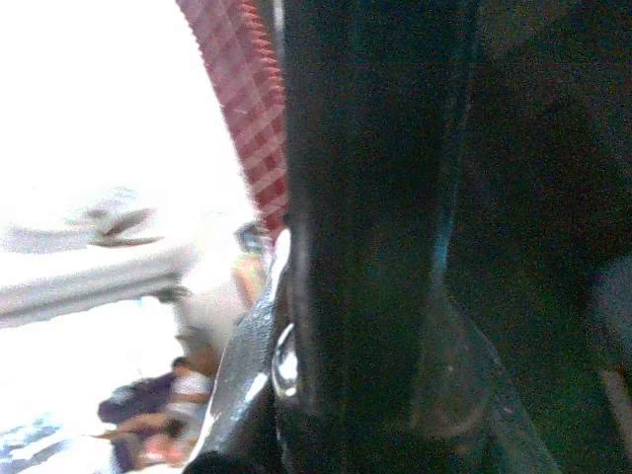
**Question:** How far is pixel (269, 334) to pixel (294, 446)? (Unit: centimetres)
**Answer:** About 1.6 cm

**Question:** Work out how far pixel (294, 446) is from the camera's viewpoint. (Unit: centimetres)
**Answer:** About 5.6 cm

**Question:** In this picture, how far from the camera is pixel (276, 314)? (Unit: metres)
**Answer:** About 0.062 m

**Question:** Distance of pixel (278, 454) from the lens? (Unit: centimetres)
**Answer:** About 5.6 cm

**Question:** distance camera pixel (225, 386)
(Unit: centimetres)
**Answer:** About 6.3 cm

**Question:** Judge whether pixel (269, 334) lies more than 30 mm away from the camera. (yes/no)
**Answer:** Yes

